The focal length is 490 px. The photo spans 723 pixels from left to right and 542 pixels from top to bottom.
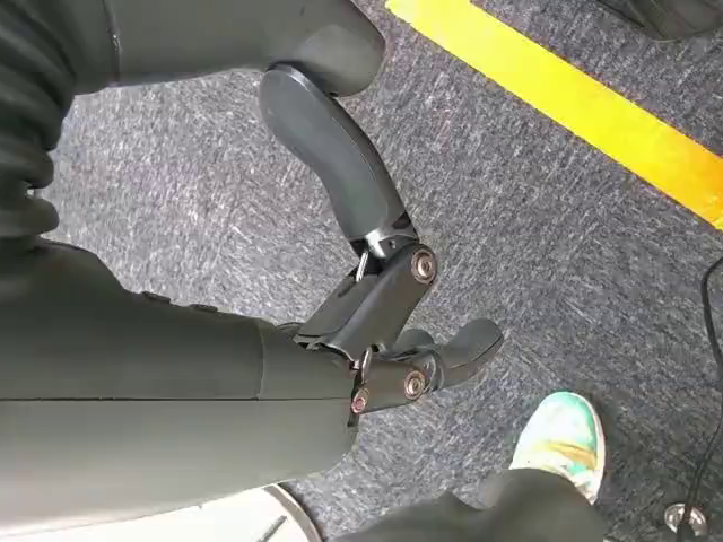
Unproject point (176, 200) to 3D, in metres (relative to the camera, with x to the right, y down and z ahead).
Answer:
(-0.336, -0.129, 0.929)

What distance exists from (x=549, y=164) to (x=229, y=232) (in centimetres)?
55.3

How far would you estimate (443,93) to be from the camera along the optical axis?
2.045ft

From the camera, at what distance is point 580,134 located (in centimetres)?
55.2

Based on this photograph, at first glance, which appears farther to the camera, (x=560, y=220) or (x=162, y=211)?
(x=162, y=211)

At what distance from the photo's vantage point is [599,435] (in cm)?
59.3

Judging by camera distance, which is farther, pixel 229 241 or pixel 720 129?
pixel 229 241

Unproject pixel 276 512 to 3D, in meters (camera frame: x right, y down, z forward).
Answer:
(-0.167, 0.478, 0.977)

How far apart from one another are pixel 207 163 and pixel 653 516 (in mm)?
870

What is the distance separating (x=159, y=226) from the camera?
971 millimetres

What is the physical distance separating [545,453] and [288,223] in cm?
51.3

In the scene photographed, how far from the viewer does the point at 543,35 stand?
0.545 m

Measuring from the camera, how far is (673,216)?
52.3cm

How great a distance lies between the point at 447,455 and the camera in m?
0.763

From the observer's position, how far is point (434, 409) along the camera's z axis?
755mm

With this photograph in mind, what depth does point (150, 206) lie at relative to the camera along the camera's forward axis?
3.181 ft

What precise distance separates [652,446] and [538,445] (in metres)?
0.155

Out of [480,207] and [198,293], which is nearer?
[480,207]

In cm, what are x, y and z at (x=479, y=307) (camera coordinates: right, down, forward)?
(16.6, 5.2, 67.4)

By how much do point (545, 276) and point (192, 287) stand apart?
2.179ft

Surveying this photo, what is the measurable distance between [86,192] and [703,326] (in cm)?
112.1
